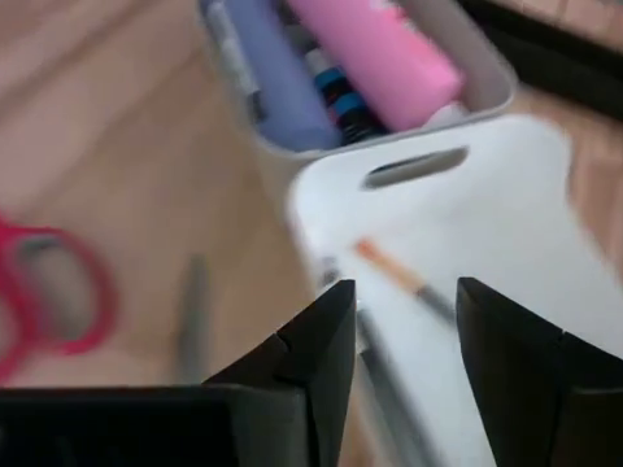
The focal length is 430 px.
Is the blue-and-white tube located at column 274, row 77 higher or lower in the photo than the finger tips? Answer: In the photo, the blue-and-white tube located at column 274, row 77 appears higher than the finger tips.
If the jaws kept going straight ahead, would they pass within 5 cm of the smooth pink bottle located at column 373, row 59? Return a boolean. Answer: False
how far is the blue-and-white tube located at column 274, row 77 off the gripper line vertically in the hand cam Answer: Target offset 5.4 cm up.
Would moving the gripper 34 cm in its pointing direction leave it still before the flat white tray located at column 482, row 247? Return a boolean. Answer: False
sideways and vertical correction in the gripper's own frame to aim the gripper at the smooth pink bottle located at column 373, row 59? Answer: The gripper should go 1.2 cm left and 6.3 cm up.
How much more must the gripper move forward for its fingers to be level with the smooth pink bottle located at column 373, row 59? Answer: 16.5 cm in the pointing direction.
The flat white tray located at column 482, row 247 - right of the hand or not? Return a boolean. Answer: True
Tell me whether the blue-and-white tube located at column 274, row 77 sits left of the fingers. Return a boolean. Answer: True
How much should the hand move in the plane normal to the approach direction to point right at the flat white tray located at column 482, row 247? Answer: To line the gripper up with the flat white tray located at column 482, row 247 in its own frame, it should move 5.3 cm right and 4.3 cm down.
